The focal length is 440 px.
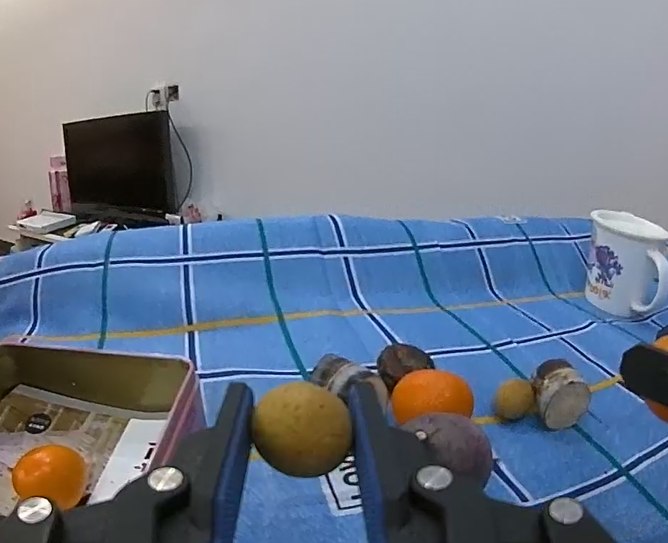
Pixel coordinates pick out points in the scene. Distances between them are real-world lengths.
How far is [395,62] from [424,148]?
307 mm

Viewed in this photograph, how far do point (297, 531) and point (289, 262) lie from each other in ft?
0.911

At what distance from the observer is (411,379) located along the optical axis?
0.778ft

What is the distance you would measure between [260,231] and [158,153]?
1458 millimetres

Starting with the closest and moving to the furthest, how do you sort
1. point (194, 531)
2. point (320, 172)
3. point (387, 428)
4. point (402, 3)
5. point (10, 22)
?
point (194, 531), point (387, 428), point (402, 3), point (320, 172), point (10, 22)

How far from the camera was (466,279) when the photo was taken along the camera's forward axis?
44.9 centimetres

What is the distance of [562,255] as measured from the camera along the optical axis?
487 millimetres

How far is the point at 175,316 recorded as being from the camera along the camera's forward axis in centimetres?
35.6

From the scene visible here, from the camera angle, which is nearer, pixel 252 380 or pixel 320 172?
pixel 252 380

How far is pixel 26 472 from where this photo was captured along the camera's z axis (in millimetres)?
150

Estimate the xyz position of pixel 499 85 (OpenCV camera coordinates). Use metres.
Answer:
(0.526, -0.584, 1.221)

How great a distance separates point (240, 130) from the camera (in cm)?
163.8

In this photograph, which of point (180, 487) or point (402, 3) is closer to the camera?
point (180, 487)

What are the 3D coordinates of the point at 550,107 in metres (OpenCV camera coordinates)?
(0.679, -0.509, 1.175)

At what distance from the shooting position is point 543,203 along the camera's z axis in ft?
4.189

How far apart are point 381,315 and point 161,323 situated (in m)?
0.192

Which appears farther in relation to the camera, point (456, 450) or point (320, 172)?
point (320, 172)

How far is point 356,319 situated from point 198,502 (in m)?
0.309

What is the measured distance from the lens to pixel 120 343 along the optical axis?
328mm

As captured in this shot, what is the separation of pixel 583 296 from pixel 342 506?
0.397 meters

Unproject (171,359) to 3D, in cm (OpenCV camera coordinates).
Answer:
(-8.9, 4.8, 22.5)

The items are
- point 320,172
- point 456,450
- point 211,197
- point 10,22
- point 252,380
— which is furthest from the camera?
point 10,22

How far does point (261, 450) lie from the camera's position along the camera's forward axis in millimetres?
104
